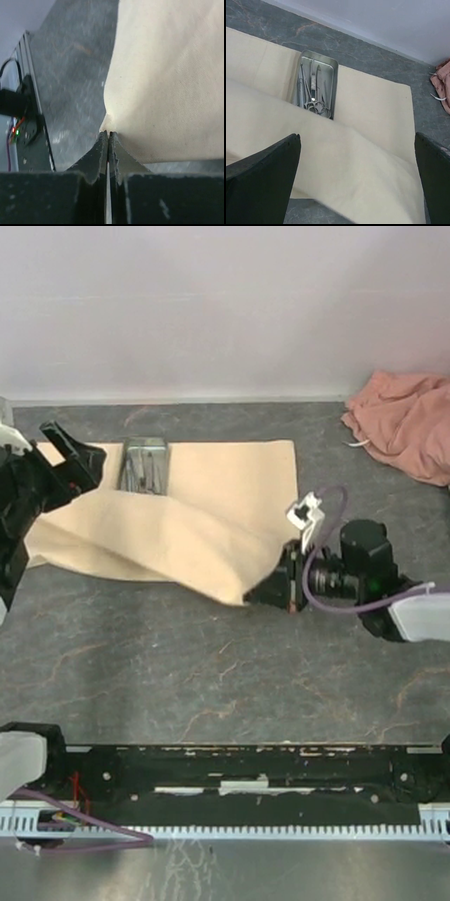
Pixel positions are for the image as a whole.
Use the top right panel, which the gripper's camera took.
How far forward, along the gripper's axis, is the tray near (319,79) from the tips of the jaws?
27.6 cm
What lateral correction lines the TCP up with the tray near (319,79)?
Left 8.8 cm
